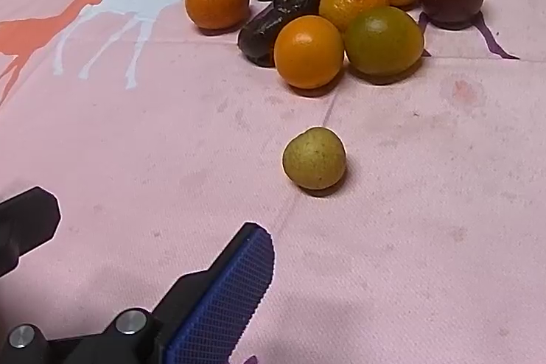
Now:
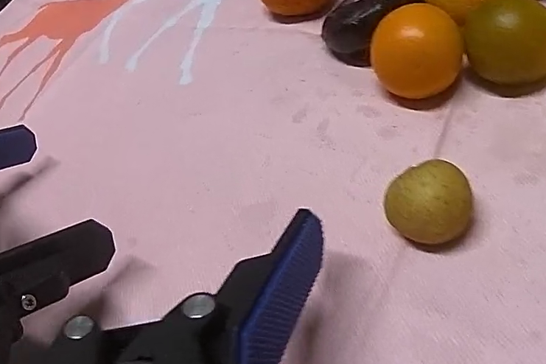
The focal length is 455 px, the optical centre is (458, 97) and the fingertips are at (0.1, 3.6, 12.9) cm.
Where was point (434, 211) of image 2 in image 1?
[316, 162]
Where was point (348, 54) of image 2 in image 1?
[258, 58]
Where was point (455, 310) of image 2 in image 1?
[332, 234]
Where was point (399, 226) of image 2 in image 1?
[293, 177]
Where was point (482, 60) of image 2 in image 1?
[358, 57]
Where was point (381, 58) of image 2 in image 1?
[281, 59]
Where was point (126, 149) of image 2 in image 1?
[83, 143]
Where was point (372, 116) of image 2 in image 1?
[276, 104]
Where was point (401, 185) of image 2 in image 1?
[293, 145]
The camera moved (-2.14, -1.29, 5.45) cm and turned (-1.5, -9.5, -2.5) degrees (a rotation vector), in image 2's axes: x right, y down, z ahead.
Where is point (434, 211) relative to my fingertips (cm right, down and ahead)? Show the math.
Same point in image 1: (316, 162)
Lens distortion: small
Corrected for the turn = (316, 162) rotated by (1.5, 9.5, 2.5) degrees = (393, 143)
Parallax in y = 143 - 211 = -68 px
Pixels from centre = 143 - 97 = 46 px
Depth = (focal length * move down - pixels from centre * move ahead) / parallax = (455 * (-1.29) - 46 * 5.45) / (-68) = (-586.95 - 250.7) / (-68) = -837.65 / (-68) = 12.3 cm
Right of the camera = (x - centre x) * depth / focal length = (434 - 458) * 12.3 / 455 = -0.6 cm
Down from the camera = (y - centre y) * depth / focal length = (211 - 97) * 12.3 / 455 = 3.1 cm
Offset = (right, down, depth) - fingertips = (-0.6, 3.1, 12.3) - (0.1, 3.6, 12.9) = (-0.7, -0.5, -0.6) cm
Is that point where the fingertips would close? yes
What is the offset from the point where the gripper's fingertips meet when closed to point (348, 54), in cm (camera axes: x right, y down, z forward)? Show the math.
Same point in image 1: (258, 58)
Lens distortion: too large to triangulate
Estimated depth ~ 20.6 cm
Right of the camera = (x - centre x) * depth / focal length = (348 - 458) * 20.6 / 455 = -5.0 cm
Down from the camera = (y - centre y) * depth / focal length = (54 - 97) * 20.6 / 455 = -1.9 cm
Offset = (right, down, depth) - fingertips = (-5.0, -1.9, 20.6) - (0.1, 3.6, 12.9) = (-5.1, -5.5, 7.7) cm
Is that point where the fingertips would close? no
